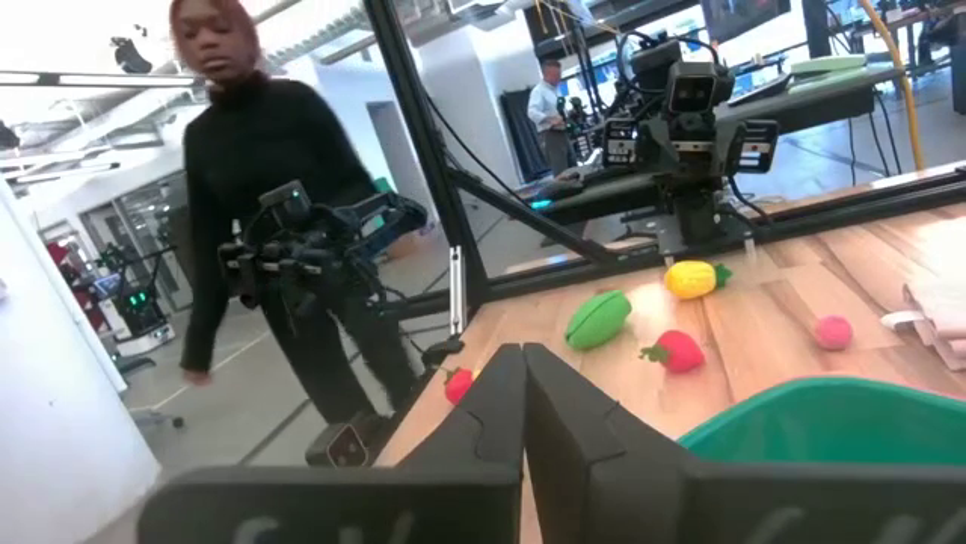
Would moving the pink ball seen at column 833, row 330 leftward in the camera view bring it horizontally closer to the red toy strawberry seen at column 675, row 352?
yes
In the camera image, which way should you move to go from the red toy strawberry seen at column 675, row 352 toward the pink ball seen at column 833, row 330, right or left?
right
